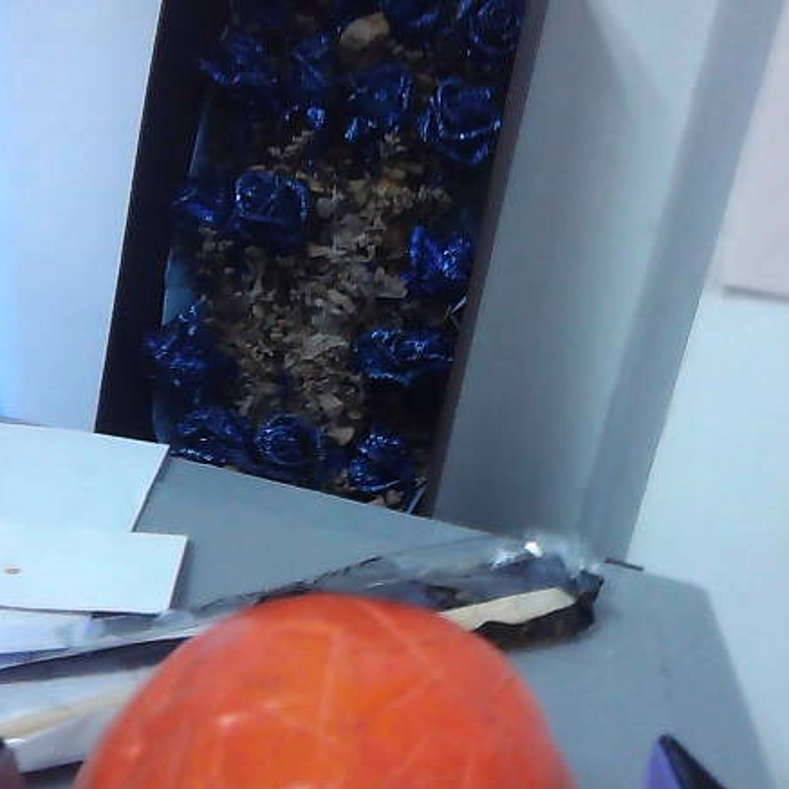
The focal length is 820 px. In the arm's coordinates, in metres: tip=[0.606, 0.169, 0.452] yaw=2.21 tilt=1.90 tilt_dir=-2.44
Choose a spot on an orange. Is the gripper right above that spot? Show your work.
Orange: at (331, 732)
Spot straight below the gripper: (332, 761)
Gap right in the picture ≈ -0.001 m
Gap up in the picture ≈ 0.004 m
Picture right, in the arm's axes = (cos(yaw), sin(yaw)) = (cos(2.21), sin(2.21)) = (-0.597, 0.803)
Picture up, in the arm's axes = (-sin(yaw), cos(yaw)) = (-0.803, -0.597)
Move = gap right × picture right + gap up × picture up = -0.001 × (-0.597, 0.803) + 0.004 × (-0.803, -0.597) = (-0.003, -0.003) m
Goal = tip + move = (0.606, 0.169) + (-0.003, -0.003) = (0.603, 0.166) m
Distance to move = √((-0.003)² + (-0.003)²) = 0.004 m
Lined up (within 0.02 m)? 0.004 < 0.02, so yes
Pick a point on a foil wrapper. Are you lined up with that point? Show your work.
Foil wrapper: at (443, 589)
Spot straight below the gripper: (332, 761)
Gap right in the picture ≈ 0.024 m
Gap up in the picture ≈ 0.153 m
Picture right, in the arm's axes = (cos(yaw), sin(yaw)) = (cos(2.21), sin(2.21)) = (-0.597, 0.803)
Picture up, in the arm's axes = (-sin(yaw), cos(yaw)) = (-0.803, -0.597)
Move = gap right × picture right + gap up × picture up = 0.024 × (-0.597, 0.803) + 0.153 × (-0.803, -0.597) = (-0.137, -0.072) m
Goal = tip + move = (0.606, 0.169) + (-0.137, -0.072) = (0.469, 0.097) m
Distance to move = √((-0.137)² + (-0.072)²) = 0.155 m
Lined up (within 0.02 m)? 0.155 ≥ 0.02, so no
